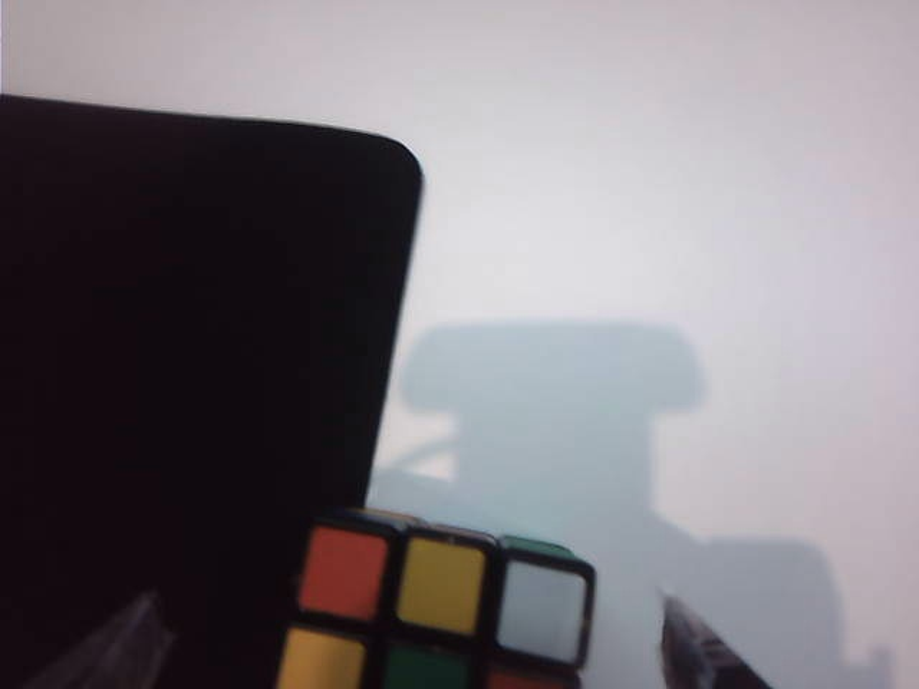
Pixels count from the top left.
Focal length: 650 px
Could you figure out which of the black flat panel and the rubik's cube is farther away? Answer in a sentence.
Checking the black flat panel against the rubik's cube, the farther from the camera turns out to be the black flat panel.
